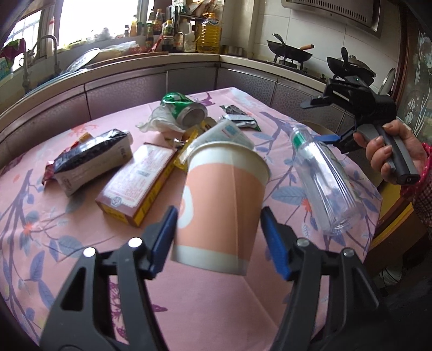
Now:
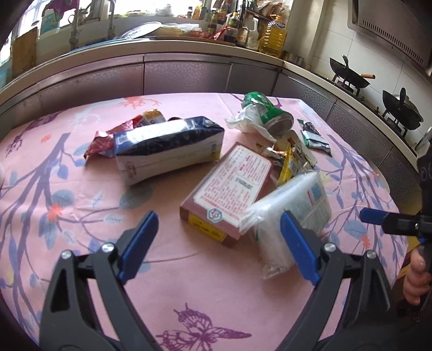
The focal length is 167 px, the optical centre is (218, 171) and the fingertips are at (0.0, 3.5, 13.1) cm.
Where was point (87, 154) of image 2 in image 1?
[44, 181]
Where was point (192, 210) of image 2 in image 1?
[101, 201]
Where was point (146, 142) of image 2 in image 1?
[71, 160]
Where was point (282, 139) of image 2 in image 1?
[192, 128]
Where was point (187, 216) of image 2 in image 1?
[102, 207]
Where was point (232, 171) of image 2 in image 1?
[134, 166]
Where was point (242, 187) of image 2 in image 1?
[140, 176]
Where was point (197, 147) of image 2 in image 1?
[108, 154]
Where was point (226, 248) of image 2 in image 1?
[135, 228]
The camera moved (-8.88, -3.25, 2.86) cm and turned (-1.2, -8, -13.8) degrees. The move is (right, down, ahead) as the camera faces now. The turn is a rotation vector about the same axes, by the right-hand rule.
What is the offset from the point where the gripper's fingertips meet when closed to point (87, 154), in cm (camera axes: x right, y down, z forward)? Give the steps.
In image 1: (44, 181)
Lens distortion: too large to triangulate
Estimated depth ~ 17.1 cm
Right of the camera ~ -17.4 cm
Down from the camera ~ -2.2 cm
From the fingertips = (right, down, depth) - fingertips = (-17.4, -2.2, 17.1) - (0.0, 3.5, 13.1) = (-17.4, -5.7, 4.0) cm
Between the fingers? no
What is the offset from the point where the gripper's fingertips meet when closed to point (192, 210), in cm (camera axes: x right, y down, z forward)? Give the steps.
In image 1: (101, 201)
Lens distortion: too large to triangulate
Estimated depth ~ 13.9 cm
Right of the camera ~ -2.3 cm
Down from the camera ~ 3.4 cm
From the fingertips = (right, down, depth) - fingertips = (-2.3, 3.4, 13.9) - (0.0, 3.5, 13.1) = (-2.3, -0.1, 0.8) cm
Between the fingers? maybe
